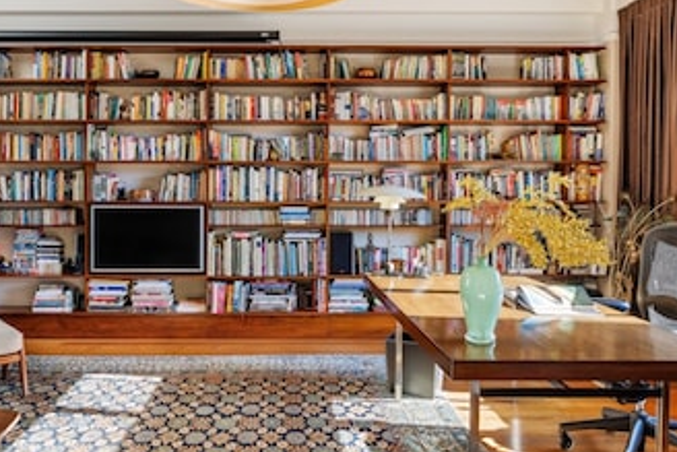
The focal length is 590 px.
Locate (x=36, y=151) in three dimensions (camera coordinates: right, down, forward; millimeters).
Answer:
(-2415, -596, 4491)

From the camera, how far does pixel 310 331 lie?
15.3ft

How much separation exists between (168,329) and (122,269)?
0.59 m

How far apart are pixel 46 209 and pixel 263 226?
1.74 m

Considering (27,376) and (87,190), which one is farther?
(87,190)

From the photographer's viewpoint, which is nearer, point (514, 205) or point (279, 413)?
point (514, 205)

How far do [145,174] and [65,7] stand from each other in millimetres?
1472

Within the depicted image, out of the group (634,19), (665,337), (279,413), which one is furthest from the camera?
(634,19)

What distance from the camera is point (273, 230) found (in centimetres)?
486

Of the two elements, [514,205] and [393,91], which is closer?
[514,205]

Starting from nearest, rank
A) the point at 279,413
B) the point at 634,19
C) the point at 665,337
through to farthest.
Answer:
the point at 665,337 < the point at 279,413 < the point at 634,19

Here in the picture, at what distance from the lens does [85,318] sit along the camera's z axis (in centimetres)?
449

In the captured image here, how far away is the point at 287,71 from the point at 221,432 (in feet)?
9.19

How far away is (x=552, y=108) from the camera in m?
4.85

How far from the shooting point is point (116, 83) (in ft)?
14.8

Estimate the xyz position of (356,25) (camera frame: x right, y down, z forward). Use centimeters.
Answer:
(12, -164, 478)

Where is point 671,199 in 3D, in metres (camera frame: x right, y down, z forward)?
(2.17, -0.19, 4.12)

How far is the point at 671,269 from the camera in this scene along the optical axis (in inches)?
121

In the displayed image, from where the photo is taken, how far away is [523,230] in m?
2.60

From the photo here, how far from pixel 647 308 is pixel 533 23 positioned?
2705 mm

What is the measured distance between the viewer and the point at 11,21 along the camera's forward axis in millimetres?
4552

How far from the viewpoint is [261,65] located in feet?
15.0

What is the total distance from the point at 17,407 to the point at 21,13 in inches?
124
